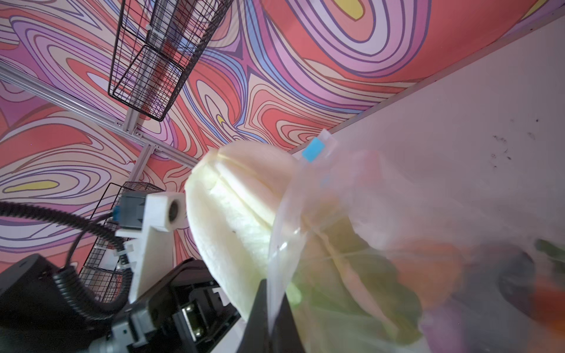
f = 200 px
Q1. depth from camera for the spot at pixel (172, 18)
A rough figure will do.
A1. About 39 cm

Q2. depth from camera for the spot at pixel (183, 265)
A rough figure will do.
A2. About 20 cm

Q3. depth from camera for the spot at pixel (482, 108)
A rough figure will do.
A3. About 31 cm

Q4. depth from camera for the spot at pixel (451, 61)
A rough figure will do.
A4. About 39 cm

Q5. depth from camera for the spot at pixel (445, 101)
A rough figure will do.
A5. About 36 cm

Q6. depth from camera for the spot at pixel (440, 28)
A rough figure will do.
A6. About 35 cm

